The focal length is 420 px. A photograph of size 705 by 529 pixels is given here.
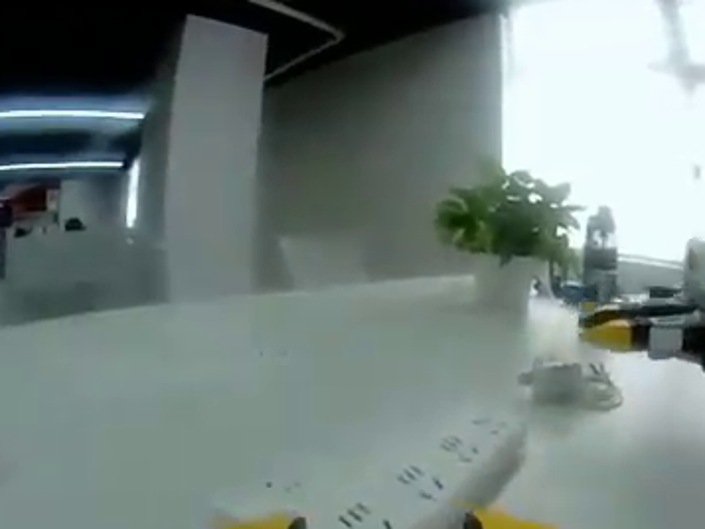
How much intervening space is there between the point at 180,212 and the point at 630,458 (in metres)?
2.717

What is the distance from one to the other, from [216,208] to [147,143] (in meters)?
0.734

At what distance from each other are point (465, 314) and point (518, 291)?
200 millimetres

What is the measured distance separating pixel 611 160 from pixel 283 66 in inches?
104.61

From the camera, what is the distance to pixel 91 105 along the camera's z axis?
3.204m

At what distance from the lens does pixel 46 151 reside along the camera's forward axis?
311.2cm

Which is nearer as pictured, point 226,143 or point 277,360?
point 277,360

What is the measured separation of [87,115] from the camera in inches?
126.89

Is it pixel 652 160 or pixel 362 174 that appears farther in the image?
pixel 362 174

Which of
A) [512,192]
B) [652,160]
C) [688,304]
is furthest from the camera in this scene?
[652,160]

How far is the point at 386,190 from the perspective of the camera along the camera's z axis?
9.474 ft

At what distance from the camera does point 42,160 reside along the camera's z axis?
10.146ft

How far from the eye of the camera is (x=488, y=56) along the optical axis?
2335 mm

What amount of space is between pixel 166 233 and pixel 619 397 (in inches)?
103.89

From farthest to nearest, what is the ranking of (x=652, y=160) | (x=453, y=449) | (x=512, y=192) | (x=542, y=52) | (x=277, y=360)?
(x=542, y=52)
(x=652, y=160)
(x=512, y=192)
(x=277, y=360)
(x=453, y=449)

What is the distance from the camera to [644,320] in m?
0.299

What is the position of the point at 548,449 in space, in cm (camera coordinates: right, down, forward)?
(13.8, 12.7, 25.0)

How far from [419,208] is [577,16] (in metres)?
1.654

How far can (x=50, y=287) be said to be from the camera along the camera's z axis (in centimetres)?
87.8

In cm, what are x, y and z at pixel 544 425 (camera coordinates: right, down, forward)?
(14.9, 12.2, 28.4)

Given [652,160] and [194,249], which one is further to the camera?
[194,249]

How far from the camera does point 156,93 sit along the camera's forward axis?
8.315 feet

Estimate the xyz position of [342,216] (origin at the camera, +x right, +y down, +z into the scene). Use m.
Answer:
(-0.075, -0.365, 3.146)
